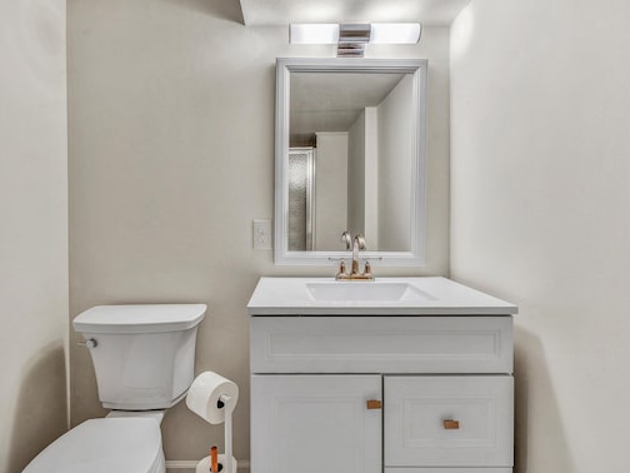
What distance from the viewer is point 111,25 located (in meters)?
1.63

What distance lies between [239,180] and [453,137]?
3.05ft

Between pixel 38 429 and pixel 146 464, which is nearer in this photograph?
pixel 146 464

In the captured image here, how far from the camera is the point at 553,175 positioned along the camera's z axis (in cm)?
108

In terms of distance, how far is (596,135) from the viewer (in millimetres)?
922

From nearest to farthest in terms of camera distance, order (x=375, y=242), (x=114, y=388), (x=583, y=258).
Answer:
(x=583, y=258) → (x=114, y=388) → (x=375, y=242)

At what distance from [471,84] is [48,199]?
5.53 feet

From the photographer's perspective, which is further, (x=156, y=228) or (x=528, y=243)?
(x=156, y=228)

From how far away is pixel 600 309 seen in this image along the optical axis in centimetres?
93

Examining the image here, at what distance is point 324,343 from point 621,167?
0.83 metres

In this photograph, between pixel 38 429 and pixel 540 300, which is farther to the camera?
pixel 38 429

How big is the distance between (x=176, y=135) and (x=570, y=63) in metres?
1.39

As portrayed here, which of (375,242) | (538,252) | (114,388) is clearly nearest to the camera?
(538,252)

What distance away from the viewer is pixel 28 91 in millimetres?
1395

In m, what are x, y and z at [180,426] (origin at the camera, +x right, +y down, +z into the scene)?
(-0.58, 0.81, 1.73)

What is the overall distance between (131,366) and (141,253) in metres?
0.47

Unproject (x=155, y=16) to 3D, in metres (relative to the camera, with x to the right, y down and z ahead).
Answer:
(-0.67, -0.92, 1.64)

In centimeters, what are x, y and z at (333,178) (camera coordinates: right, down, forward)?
(8, -25, 169)

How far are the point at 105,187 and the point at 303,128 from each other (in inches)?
34.1

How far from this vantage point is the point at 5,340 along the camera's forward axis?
1303 mm

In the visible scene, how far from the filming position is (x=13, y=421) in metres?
1.34

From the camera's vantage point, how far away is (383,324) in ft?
3.88

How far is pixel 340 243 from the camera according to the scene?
1732 millimetres
